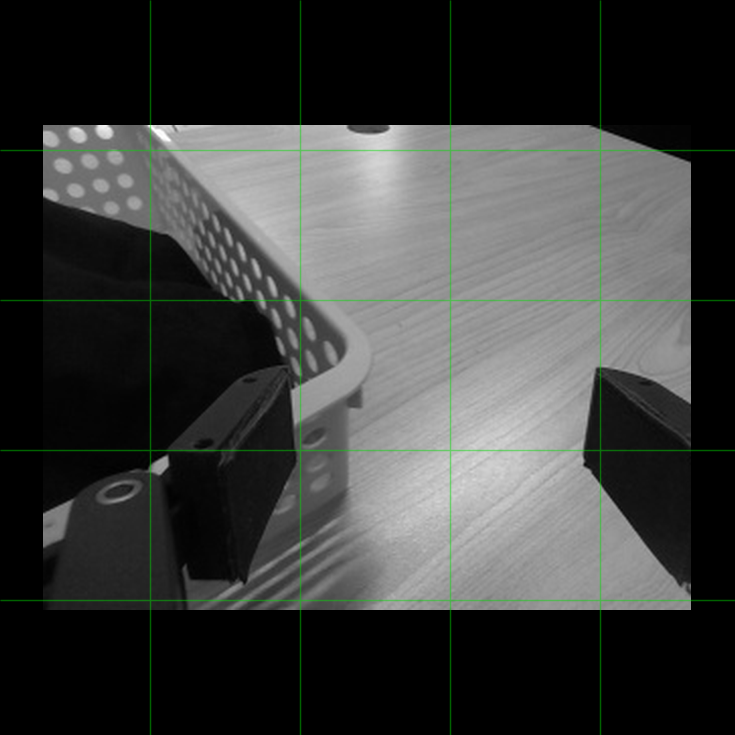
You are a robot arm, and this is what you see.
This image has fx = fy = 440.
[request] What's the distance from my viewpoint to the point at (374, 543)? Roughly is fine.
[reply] Looking through the camera, the point at (374, 543) is about 0.17 metres away.
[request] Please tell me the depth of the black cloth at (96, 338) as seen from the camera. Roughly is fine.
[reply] From the look of it, the black cloth at (96, 338) is 0.13 metres from the camera.
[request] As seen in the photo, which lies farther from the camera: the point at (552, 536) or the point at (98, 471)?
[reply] Between the point at (552, 536) and the point at (98, 471), the greater distance from the camera belongs to the point at (552, 536).
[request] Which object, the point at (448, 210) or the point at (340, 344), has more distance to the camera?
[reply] Comparing the point at (340, 344) and the point at (448, 210), the more distant object is the point at (448, 210).
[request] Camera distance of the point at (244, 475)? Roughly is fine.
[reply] The camera depth at the point at (244, 475) is 0.07 metres.
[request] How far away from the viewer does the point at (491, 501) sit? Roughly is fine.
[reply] The depth of the point at (491, 501) is 0.18 metres.
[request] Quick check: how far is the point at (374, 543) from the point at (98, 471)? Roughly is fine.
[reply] In the real scene, the point at (374, 543) and the point at (98, 471) are separated by 0.10 metres, point to point.
